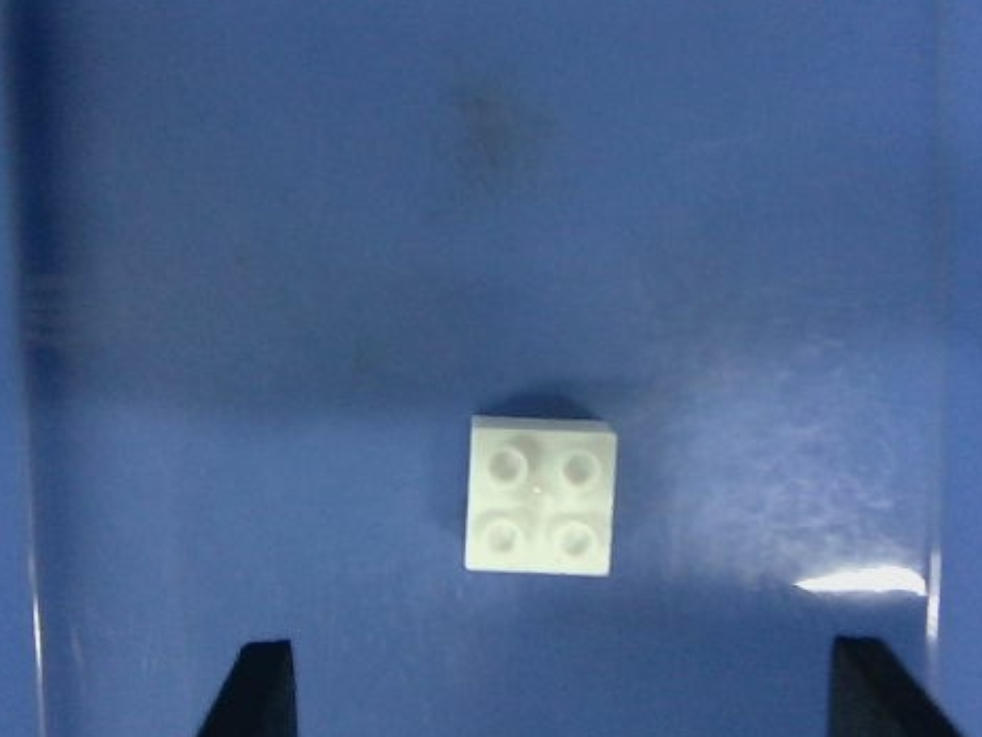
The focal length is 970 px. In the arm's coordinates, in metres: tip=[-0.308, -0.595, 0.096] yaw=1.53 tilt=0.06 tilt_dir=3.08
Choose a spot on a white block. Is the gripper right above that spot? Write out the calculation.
White block: at (540, 474)
Spot straight below the gripper: (543, 532)
Offset right in the image ≈ -0.001 m
Offset up in the image ≈ 0.014 m
Image right, in the arm's axes = (cos(yaw), sin(yaw)) = (cos(1.53), sin(1.53)) = (0.041, 0.999)
Image up, in the arm's axes = (-sin(yaw), cos(yaw)) = (-0.999, 0.041)
Move = offset right * image right + offset up * image up = -0.001 * (0.041, 0.999) + 0.014 * (-0.999, 0.041) = (-0.014, 0.000) m
New position = tip + move = (-0.308, -0.595) + (-0.014, 0.000) = (-0.322, -0.595) m
Length of the move = sqrt((-0.014)^2 + 0.000^2) = 0.014 m
Lined up (within 0.02 m)? 0.014 < 0.02, so yes
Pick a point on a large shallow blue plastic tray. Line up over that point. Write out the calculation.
Large shallow blue plastic tray: at (279, 140)
Spot straight below the gripper: (543, 532)
Offset right in the image ≈ -0.066 m
Offset up in the image ≈ 0.098 m
Image right, in the arm's axes = (cos(yaw), sin(yaw)) = (cos(1.53), sin(1.53)) = (0.041, 0.999)
Image up, in the arm's axes = (-sin(yaw), cos(yaw)) = (-0.999, 0.041)
Move = offset right * image right + offset up * image up = -0.066 * (0.041, 0.999) + 0.098 * (-0.999, 0.041) = (-0.101, -0.062) m
New position = tip + move = (-0.308, -0.595) + (-0.101, -0.062) = (-0.409, -0.657) m
Length of the move = sqrt((-0.101)^2 + (-0.062)^2) = 0.119 m
Lined up already (within 0.02 m)? 0.119 >= 0.02, so no
